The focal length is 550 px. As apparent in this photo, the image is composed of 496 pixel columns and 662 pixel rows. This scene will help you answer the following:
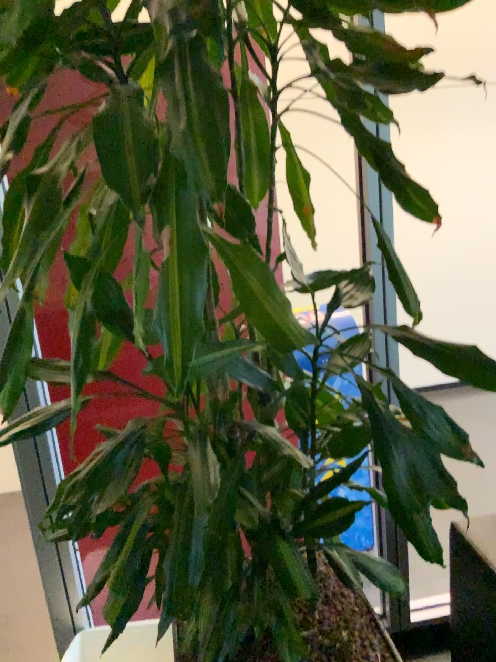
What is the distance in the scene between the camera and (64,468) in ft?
5.10

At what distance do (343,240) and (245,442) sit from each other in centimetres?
319

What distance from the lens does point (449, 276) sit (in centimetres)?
403

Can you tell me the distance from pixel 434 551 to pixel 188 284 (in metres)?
0.58

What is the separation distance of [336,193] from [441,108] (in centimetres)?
91

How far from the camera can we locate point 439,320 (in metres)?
4.15

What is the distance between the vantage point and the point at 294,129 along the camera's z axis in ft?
11.5

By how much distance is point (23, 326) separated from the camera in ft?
2.09

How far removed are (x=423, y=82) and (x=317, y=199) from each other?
327 cm

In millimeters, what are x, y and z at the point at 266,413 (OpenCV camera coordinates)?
(37, 174, 1073)

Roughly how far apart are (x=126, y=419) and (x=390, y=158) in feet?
2.61

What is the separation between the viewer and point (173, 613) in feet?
2.41

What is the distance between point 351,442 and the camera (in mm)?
981

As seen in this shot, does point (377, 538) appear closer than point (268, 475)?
No

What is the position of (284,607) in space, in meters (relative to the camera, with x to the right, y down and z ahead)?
(0.06, 0.43, 0.84)

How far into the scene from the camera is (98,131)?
58cm

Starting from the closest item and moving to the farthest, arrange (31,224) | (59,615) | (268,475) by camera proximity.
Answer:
(31,224) → (268,475) → (59,615)

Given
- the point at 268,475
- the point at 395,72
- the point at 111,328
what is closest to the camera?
the point at 395,72

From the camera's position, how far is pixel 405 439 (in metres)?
0.74

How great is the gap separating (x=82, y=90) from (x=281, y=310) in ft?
3.82

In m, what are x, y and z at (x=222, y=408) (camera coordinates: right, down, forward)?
(-0.04, 0.14, 0.89)

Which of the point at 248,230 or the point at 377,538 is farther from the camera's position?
the point at 377,538
